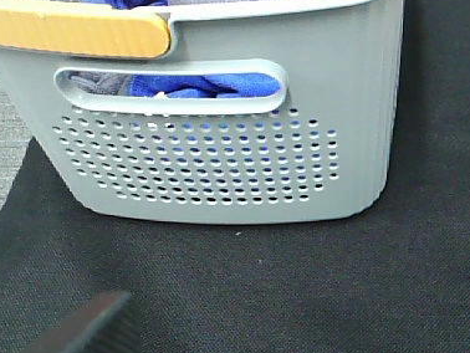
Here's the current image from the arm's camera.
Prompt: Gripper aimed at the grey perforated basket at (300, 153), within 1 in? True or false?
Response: false

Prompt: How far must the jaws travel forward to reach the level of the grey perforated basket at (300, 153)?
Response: Around 9.6 in to go.

